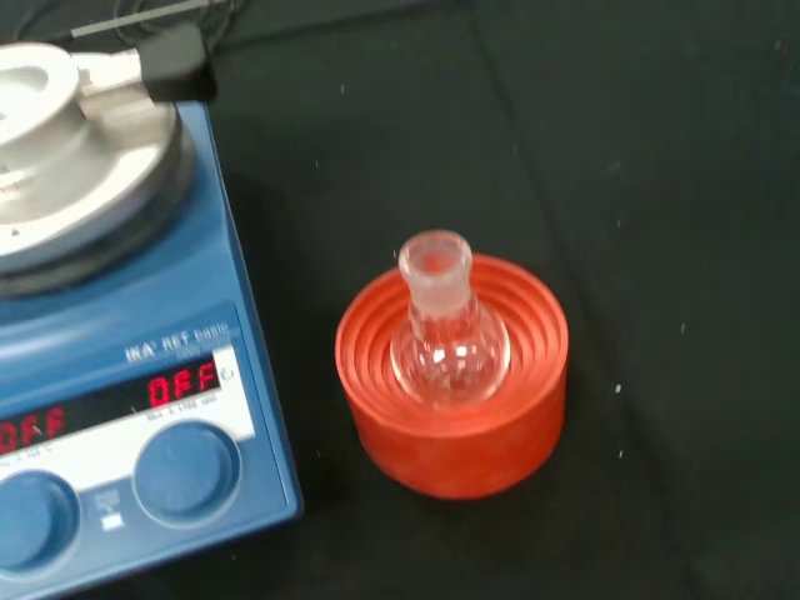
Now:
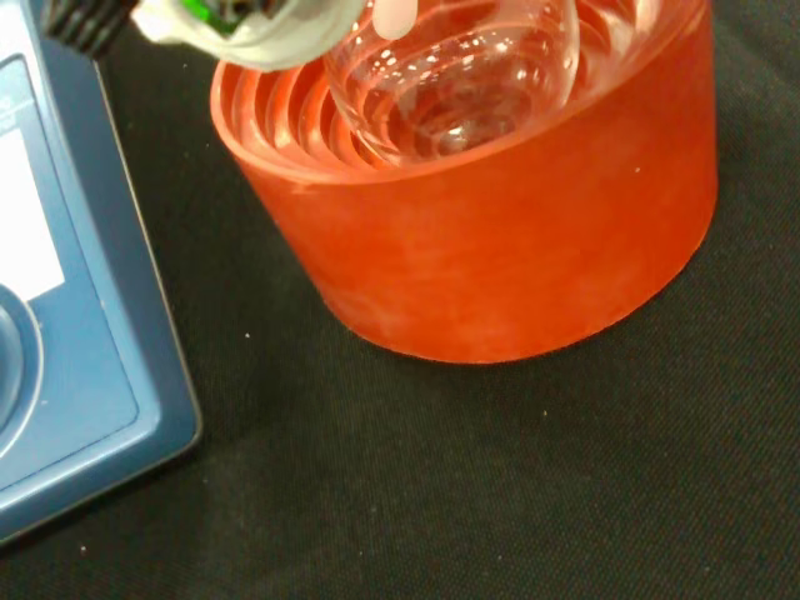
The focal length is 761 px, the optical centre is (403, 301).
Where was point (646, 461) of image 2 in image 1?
[505, 559]
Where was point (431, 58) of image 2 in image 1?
[442, 353]
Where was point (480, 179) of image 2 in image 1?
[458, 441]
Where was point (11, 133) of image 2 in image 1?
[227, 345]
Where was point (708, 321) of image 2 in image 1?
[544, 496]
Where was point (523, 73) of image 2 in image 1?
[482, 367]
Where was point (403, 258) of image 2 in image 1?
[417, 456]
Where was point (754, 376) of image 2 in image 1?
[557, 528]
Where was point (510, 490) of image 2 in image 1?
[445, 562]
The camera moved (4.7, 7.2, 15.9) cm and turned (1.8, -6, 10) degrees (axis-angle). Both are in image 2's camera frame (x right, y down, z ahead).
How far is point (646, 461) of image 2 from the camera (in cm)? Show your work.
Same point in image 1: (505, 559)
Lens distortion: small
Corrected for the turn = (505, 559) rotated by (-1.8, 6, -10) degrees = (636, 563)
Parallax in y = 563 - 461 = 102 px
Pixels from centre = 563 - 301 = 262 px
Depth = (focal length * move down - pixels from centre * move ahead) / parallax = (761 * 7.2 - 262 * 15.9) / 102 = (5479.2 - 4165.8) / 102 = 1313.4 / 102 = 12.9 cm
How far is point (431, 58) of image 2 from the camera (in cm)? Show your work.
Same point in image 1: (442, 353)
Lens distortion: small
Corrected for the turn = (442, 353) rotated by (-1.8, 6, -10) degrees = (533, 363)
Parallax in y = 363 - 58 = 305 px
Pixels from centre = 363 - 301 = 62 px
Depth = (focal length * move down - pixels from centre * move ahead) / parallax = (761 * 7.2 - 62 * 15.9) / 305 = (5479.2 - 985.8) / 305 = 4493.4 / 305 = 14.7 cm
